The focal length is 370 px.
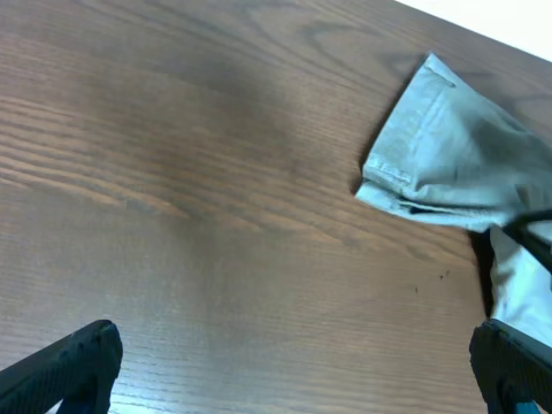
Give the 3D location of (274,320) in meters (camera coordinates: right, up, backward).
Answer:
(-0.001, -0.110, -0.363)

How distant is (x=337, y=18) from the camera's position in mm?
467

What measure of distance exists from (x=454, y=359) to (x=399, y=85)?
0.335 metres

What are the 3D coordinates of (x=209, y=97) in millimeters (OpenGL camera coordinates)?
(-69, 116, -398)

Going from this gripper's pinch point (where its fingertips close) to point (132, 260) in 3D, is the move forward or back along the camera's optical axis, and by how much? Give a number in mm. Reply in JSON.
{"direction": "forward", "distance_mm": 249}

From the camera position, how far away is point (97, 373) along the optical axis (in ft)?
0.285

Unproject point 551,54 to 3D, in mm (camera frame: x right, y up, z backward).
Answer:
(427, 236, -548)

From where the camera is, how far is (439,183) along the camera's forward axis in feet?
1.471

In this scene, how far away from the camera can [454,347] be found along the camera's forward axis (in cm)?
40.6

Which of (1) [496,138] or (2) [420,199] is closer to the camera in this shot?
(2) [420,199]

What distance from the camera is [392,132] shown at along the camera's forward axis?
447 mm

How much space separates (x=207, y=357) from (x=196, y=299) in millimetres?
52

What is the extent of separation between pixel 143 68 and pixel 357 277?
0.310m

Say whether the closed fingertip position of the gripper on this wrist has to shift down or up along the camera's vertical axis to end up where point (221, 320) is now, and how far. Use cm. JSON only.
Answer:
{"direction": "down", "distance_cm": 7.2}

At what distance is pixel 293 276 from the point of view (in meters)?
0.378

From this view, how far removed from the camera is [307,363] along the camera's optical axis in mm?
362

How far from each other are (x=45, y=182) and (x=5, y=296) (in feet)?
0.325

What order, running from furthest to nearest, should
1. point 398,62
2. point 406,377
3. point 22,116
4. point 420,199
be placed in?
point 398,62
point 420,199
point 406,377
point 22,116

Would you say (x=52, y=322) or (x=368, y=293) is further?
(x=368, y=293)

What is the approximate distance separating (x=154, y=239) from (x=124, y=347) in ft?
0.314

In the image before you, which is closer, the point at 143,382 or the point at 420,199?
the point at 143,382

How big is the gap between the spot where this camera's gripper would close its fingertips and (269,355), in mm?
281

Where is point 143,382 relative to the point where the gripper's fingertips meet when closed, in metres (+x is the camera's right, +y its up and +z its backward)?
(-0.118, -0.116, -0.229)

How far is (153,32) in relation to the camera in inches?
15.70

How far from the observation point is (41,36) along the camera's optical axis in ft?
1.209

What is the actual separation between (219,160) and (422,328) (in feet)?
0.935

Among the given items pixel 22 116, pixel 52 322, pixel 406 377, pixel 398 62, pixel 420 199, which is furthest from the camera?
pixel 398 62
